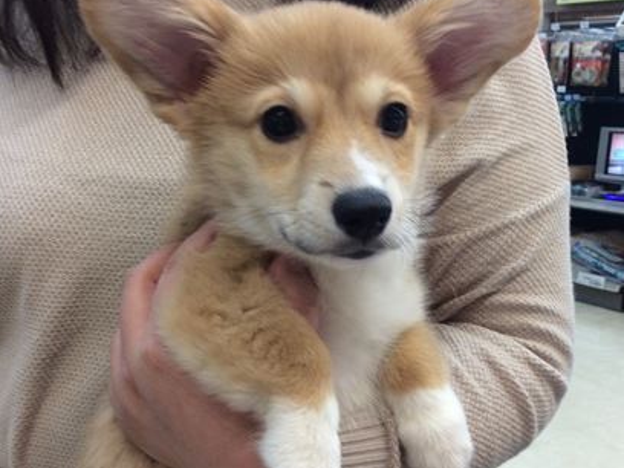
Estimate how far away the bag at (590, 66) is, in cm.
449.2
